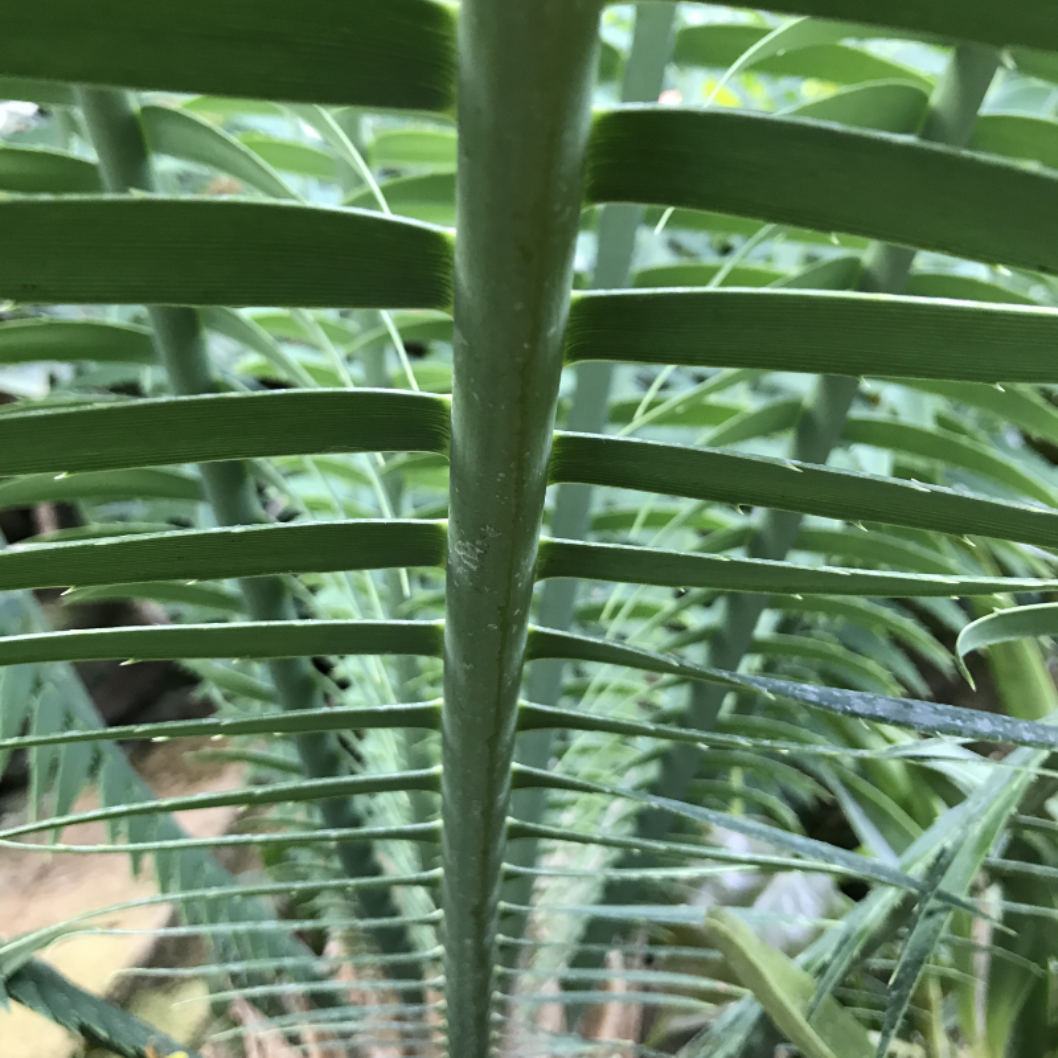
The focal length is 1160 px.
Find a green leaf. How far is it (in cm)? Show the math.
Location: (788, 62)
Endpoints: (677, 41), (929, 78)
Size in pixels = √((929 - 677)² + (78 - 41)²) = 255 px
Physical size ≈ 10.9 cm
Depth = focal length · physical size / size in pixels = 1160 · 10.9 / 255 = 49.6 cm
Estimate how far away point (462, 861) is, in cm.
42.2
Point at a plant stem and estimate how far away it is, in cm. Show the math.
Location: (236, 492)
Endpoints: (97, 89), (414, 975)
Size in pixels = √((414 - 97)² + (975 - 89)²) = 941 px
Physical size ≈ 37.6 cm
Depth = focal length · physical size / size in pixels = 1160 · 37.6 / 941 = 46.4 cm
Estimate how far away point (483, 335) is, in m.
0.276
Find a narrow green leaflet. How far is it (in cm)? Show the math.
Location: (732, 824)
Endpoints: (517, 765), (962, 903)
Size in pixels = √((962 - 517)² + (903 - 765)²) = 466 px
Physical size ≈ 15.9 cm
Depth = focal length · physical size / size in pixels = 1160 · 15.9 / 466 = 39.6 cm
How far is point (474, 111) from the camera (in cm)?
25.0
